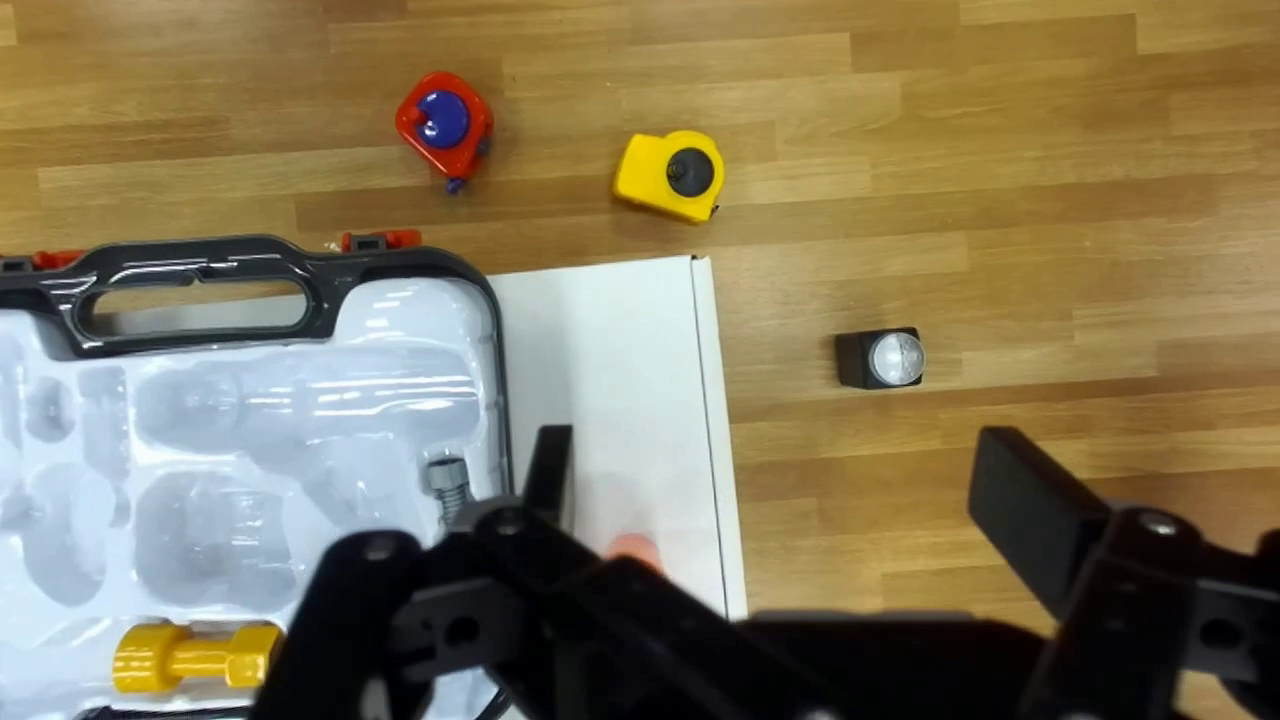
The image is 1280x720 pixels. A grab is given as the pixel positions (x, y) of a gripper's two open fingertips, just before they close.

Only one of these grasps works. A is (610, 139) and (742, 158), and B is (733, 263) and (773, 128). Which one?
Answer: A

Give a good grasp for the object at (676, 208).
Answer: [[607, 165], [733, 192]]

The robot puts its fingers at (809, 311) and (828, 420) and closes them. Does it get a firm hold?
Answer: No

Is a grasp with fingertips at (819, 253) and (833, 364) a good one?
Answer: No

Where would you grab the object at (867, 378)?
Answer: [[866, 405], [886, 310]]

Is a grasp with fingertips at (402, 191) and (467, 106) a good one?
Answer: No

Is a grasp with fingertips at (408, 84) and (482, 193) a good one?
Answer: Yes

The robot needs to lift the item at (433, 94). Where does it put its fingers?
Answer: [[412, 170], [496, 91]]

